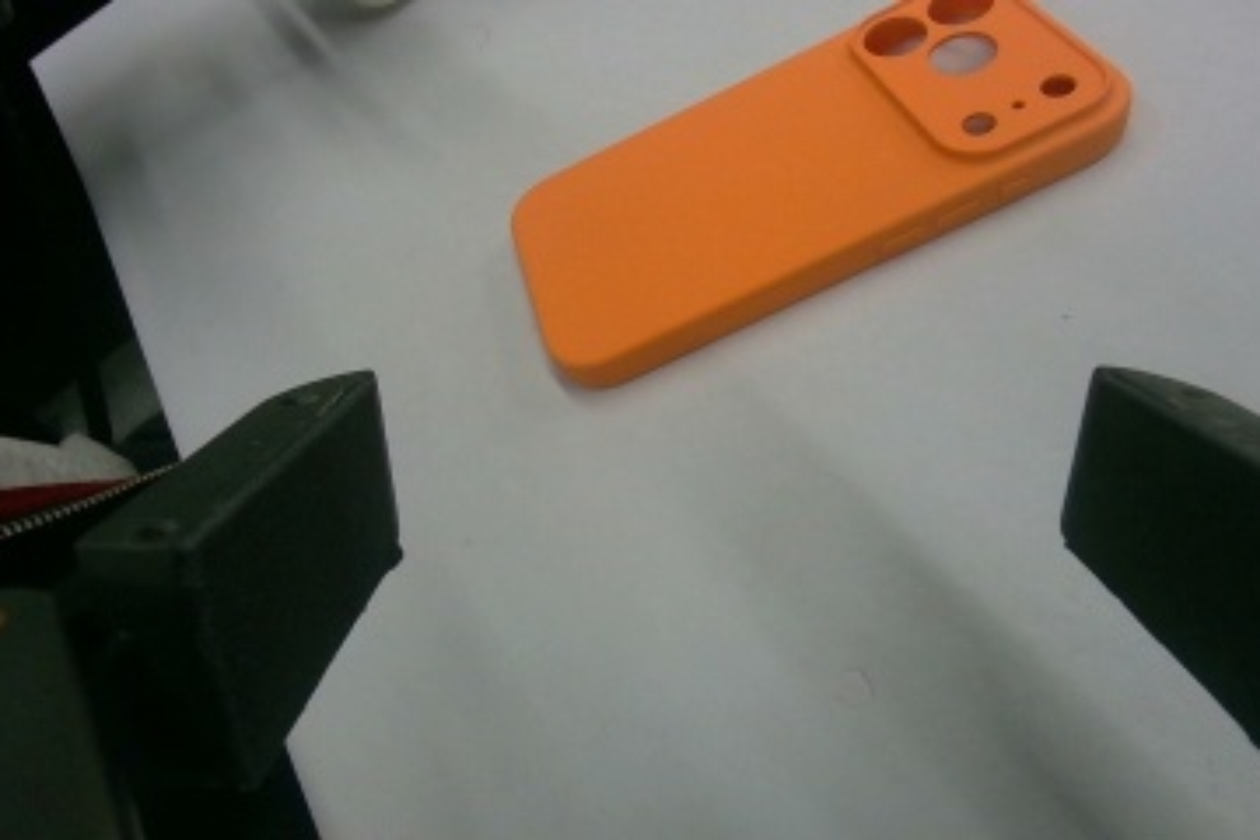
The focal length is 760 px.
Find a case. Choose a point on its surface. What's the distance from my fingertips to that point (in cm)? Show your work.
Where the fingertips would meet: at (734, 464), depth ≈ 11.2 cm
Case: at (810, 173), depth ≈ 19.1 cm
Ahead = object depth - fingertip depth = 19.1 - 11.2 = 7.9 cm
Right of the fingertips ≈ 2.5 cm
Down from the fingertips ≈ -6.8 cm
Total distance = √(ahead² + right² + down²) = √(7.9² + 2.5² + (-6.8)²) = 10.7 cm
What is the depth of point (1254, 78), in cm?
17.8
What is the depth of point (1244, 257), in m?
0.157
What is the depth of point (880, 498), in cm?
15.4
